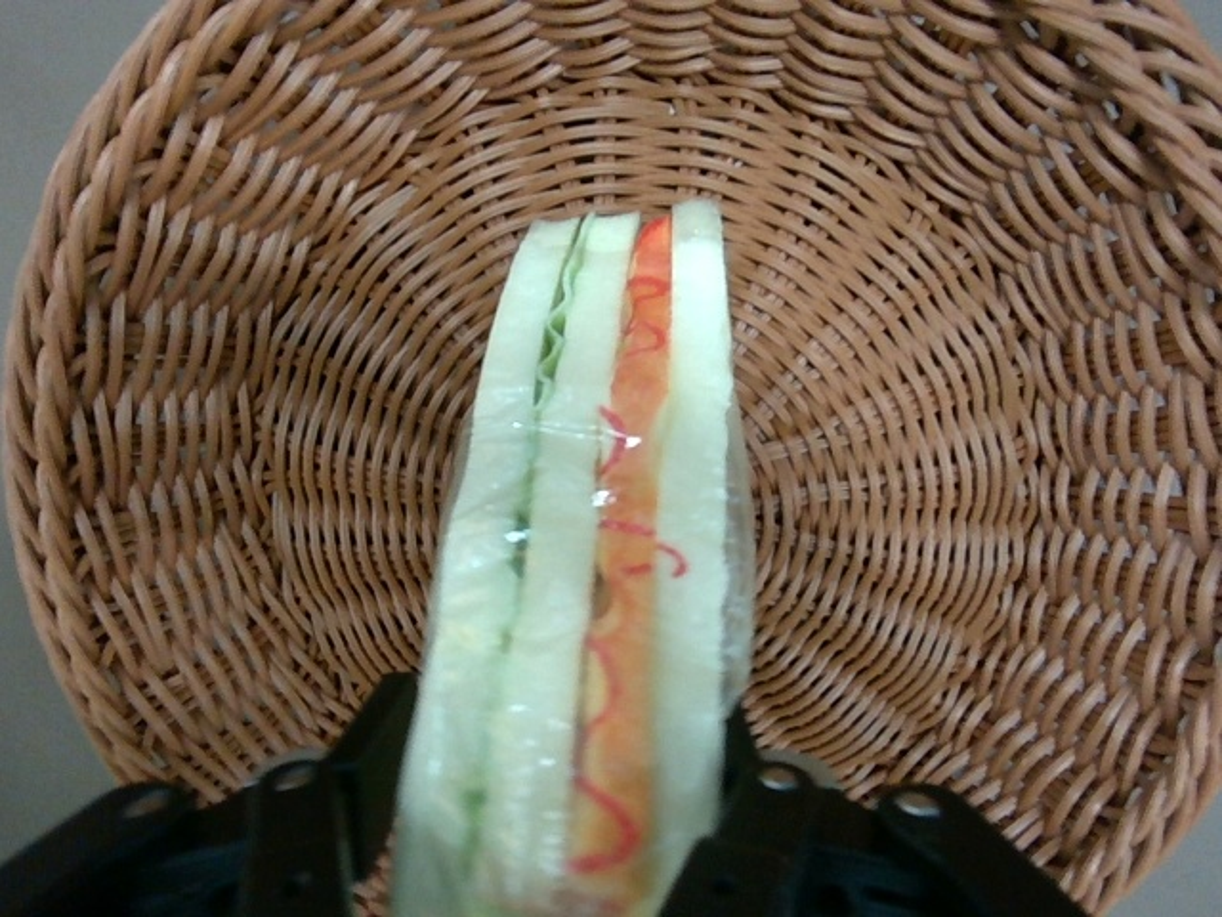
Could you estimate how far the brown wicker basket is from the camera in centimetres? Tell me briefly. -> Roughly 18.6 cm.
